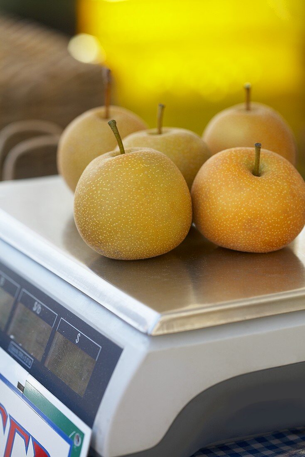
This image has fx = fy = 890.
Identify the one closer to the camera: the pear stem at [107, 92] or the spot at [104, 324].
[1] the pear stem at [107, 92] [2] the spot at [104, 324]

2

Camera-to-display screen at [72, 357] range?
[1] 0.075m [2] 0.286m [3] 0.558m [4] 0.147m

3

Please estimate how far the yellow pear at [131, 203] lies from the pear stem at [107, 92].
[1] 0.727m [2] 0.372m [3] 0.191m [4] 0.098m

3

Depth reading at the yellow pear at [131, 203]?
[1] 0.264m [2] 0.569m

2

What is the depth value of the spot at [70, 376]?
[1] 0.556m [2] 0.285m

1

How far are the display screen at [72, 357] and the spot at [70, 376] from each other?

0.012m

